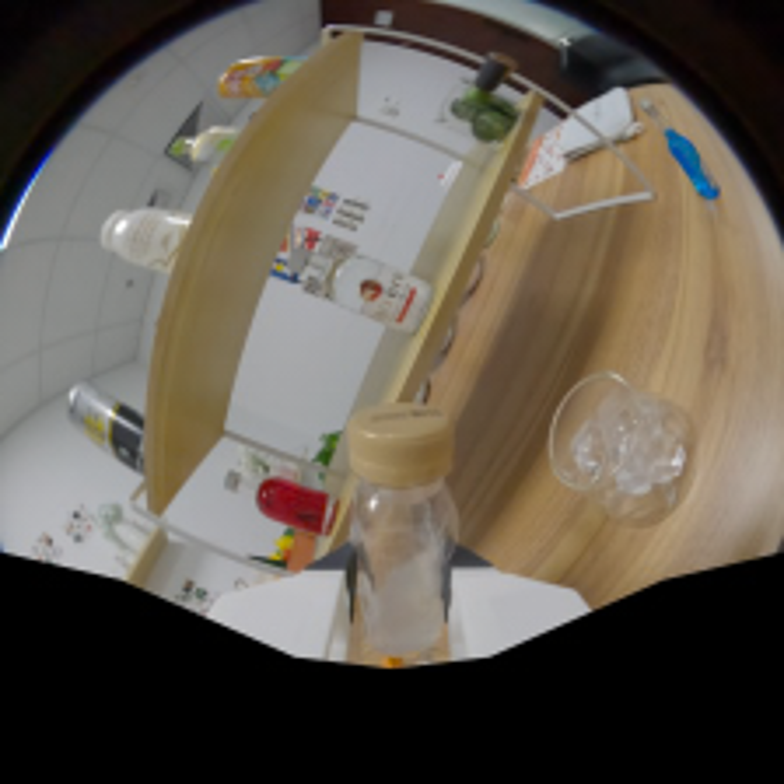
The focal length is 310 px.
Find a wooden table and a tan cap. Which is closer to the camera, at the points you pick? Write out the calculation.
Wooden table: at (579, 299), depth ≈ 26.9 cm
Tan cap: at (400, 439), depth ≈ 8.3 cm
Compare the depths: 8.3 < 26.9
Closer to the camera: tan cap
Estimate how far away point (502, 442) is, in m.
0.328
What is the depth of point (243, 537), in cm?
105.2
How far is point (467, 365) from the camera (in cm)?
49.8
